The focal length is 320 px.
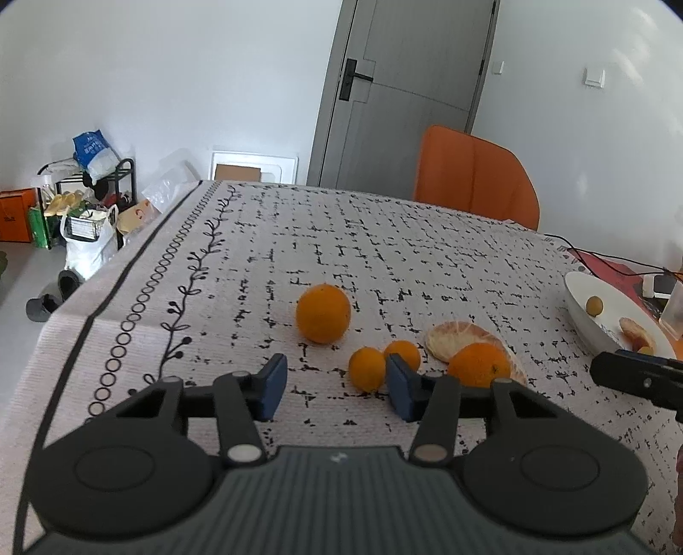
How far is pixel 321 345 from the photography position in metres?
0.210

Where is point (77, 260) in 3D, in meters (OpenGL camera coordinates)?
(-1.295, 0.124, -1.169)

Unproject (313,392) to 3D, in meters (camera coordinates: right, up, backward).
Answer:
(-0.015, -0.061, -0.176)

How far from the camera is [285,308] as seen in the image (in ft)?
0.756

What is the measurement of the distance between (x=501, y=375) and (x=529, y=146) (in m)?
1.442

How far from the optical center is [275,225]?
0.352 meters

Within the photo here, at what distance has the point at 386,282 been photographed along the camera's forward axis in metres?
0.285

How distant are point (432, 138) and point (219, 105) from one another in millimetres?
1201

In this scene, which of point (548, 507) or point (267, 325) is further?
point (267, 325)

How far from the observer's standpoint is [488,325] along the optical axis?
26.5 centimetres

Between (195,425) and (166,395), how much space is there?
2.88 inches

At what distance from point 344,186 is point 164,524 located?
5.852 feet

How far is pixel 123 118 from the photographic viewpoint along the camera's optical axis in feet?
4.136

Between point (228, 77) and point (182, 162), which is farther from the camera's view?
point (182, 162)

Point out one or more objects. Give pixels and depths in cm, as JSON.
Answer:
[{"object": "small orange", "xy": [366, 369], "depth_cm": 17.7}]

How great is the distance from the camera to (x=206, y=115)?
1.376 metres

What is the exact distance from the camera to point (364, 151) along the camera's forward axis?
1623mm

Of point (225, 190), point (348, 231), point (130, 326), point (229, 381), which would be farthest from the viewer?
point (225, 190)
